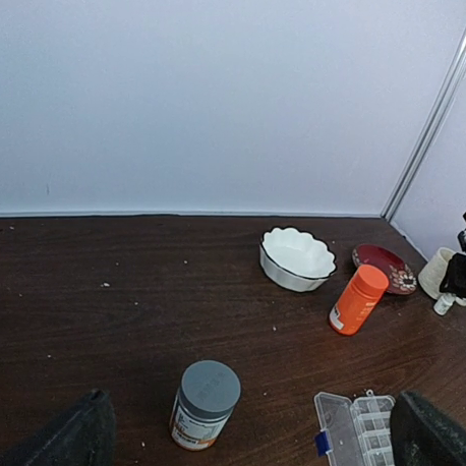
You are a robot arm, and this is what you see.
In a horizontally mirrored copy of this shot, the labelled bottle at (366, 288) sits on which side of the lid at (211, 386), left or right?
Left

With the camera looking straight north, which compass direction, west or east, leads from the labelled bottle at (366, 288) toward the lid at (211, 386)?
West

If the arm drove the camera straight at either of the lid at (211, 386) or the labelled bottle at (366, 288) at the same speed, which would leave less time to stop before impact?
The lid

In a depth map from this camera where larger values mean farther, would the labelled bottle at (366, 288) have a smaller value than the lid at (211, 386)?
No

